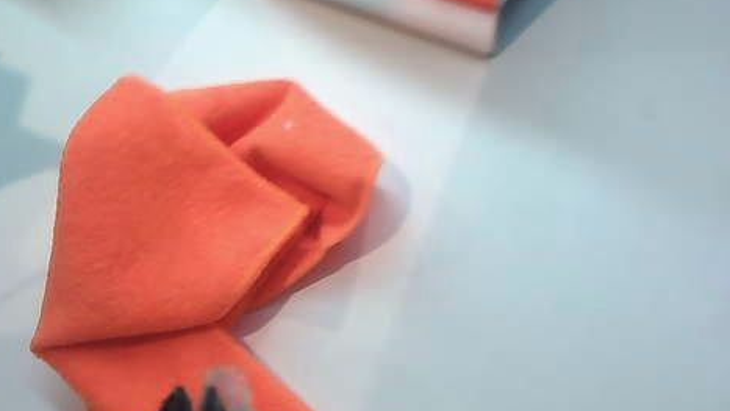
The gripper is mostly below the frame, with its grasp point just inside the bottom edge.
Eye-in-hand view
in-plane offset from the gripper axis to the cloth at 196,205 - left 30mm and down 137mm
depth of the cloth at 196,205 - 353mm
